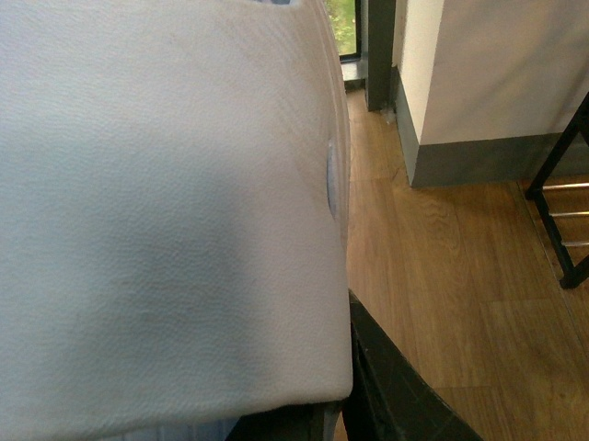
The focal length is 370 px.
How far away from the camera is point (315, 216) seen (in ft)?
0.226

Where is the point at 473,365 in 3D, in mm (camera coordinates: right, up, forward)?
(277, -216, 563)

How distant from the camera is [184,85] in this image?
60mm

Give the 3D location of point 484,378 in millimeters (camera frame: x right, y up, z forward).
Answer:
(288, -231, 551)

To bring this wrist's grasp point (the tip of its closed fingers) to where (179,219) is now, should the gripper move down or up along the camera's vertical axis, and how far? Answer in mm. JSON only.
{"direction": "up", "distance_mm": 22}

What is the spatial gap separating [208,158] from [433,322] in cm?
62.0

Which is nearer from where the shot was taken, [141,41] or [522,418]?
[141,41]

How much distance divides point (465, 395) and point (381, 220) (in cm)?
33.3

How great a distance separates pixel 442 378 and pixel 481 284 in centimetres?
17.9

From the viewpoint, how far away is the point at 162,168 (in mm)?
58

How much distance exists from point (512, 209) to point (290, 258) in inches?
30.35

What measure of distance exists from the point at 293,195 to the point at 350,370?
0.116 feet

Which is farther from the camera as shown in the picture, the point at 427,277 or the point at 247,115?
the point at 427,277

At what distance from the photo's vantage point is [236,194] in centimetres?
6.0

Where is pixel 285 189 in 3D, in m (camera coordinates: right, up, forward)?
(-0.001, 0.006, 0.064)

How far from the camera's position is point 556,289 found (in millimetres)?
607

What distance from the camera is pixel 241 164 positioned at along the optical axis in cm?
6.1

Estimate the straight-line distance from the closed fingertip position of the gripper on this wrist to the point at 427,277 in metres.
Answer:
0.595

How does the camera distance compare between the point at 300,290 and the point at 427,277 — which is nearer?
the point at 300,290

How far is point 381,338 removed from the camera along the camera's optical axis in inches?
3.00

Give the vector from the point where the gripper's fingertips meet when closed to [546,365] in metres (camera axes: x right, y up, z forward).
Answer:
(0.371, -0.190, 0.447)

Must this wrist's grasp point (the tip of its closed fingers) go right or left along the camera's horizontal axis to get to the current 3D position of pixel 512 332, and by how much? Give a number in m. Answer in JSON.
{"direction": "right", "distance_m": 0.338}

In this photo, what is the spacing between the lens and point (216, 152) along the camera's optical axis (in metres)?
0.059

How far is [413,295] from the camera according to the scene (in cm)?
63.3

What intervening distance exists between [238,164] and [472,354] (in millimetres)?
623
